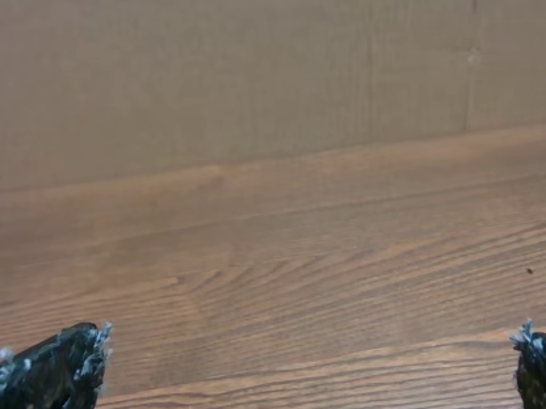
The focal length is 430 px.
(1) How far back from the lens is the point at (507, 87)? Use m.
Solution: 0.592 m
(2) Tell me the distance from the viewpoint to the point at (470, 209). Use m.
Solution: 0.439 m
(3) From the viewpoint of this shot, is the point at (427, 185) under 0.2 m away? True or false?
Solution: False
